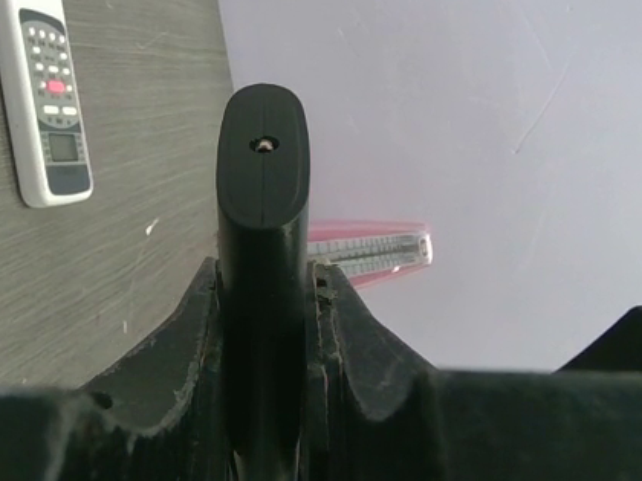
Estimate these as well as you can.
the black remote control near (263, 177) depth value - 98 millimetres.
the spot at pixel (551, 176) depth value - 756 millimetres.
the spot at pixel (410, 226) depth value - 654 millimetres.
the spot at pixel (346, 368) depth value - 86 millimetres.
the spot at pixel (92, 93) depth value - 429 millimetres.
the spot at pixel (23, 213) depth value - 345 millimetres.
